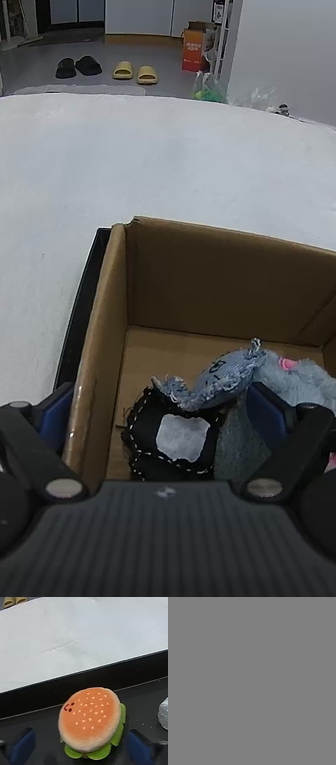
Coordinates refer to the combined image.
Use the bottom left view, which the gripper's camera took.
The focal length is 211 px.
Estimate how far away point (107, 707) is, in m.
0.16
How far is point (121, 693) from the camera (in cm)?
19.9
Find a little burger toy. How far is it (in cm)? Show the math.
Position in the image: (92, 721)
Edge pixels: (58, 720), (123, 725)
Size in the image = √((123 - 58)² + (725 - 720)²) = 65 px
Physical size ≈ 5.0 cm
Depth = focal length · physical size / size in the image = 211 · 5.0 / 65 = 16.2 cm
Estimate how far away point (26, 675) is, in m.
0.28
